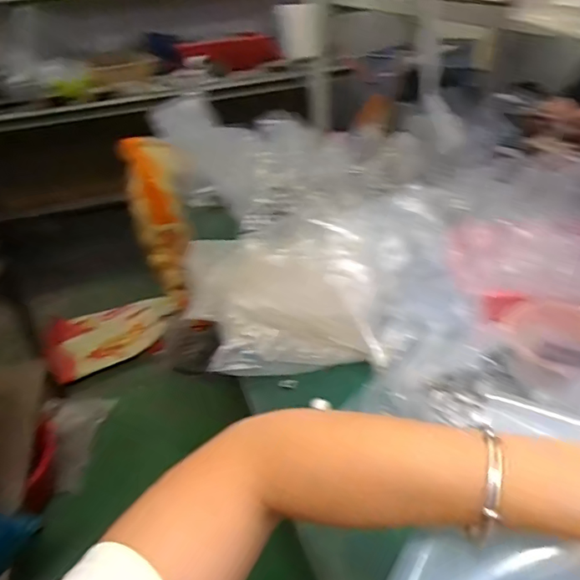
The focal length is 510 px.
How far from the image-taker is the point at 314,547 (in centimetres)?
54.6

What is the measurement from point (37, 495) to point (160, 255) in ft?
2.88

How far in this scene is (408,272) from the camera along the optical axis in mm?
793

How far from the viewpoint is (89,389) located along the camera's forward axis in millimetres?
1845

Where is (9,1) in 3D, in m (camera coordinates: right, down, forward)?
(-0.975, -1.004, 1.776)

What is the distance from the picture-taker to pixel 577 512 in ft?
0.80

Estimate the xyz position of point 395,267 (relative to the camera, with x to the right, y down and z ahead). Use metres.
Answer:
(0.168, -0.035, 0.814)

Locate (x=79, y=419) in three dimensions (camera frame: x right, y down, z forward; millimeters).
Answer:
(-684, 423, 1663)

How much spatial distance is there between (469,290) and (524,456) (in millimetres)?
560

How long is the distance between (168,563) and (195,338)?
161.4 centimetres

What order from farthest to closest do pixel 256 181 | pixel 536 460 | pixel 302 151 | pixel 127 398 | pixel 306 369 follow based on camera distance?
pixel 127 398 → pixel 256 181 → pixel 302 151 → pixel 306 369 → pixel 536 460

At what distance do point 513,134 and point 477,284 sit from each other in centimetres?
74.1

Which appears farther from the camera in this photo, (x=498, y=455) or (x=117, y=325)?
(x=117, y=325)

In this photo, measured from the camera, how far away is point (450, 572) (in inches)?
11.14

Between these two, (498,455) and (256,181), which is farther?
(256,181)

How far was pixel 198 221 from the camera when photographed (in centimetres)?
122.4

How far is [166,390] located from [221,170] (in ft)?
3.17

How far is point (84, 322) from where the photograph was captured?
7.603 feet

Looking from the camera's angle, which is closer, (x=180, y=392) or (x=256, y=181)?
(x=256, y=181)

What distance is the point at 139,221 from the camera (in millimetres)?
1692

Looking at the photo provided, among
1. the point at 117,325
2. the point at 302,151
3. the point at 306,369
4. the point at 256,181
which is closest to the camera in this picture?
the point at 306,369

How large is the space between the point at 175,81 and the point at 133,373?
1154 mm

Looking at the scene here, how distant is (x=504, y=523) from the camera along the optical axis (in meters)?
0.26
